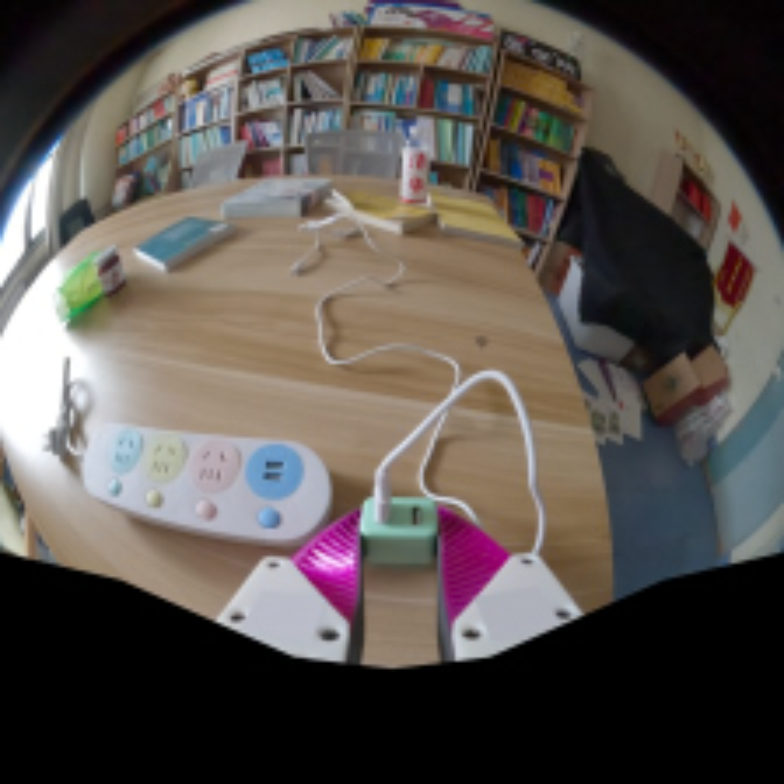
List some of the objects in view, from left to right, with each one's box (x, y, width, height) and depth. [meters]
1. white power strip: [84, 424, 248, 122]; 0.173 m
2. teal book: [133, 217, 101, 56]; 0.449 m
3. gray chair: [189, 140, 59, 49]; 1.394 m
4. gray chair: [304, 130, 98, 48]; 1.094 m
5. white bottle: [399, 126, 31, 77]; 0.505 m
6. cardboard box: [560, 262, 74, 102]; 1.406 m

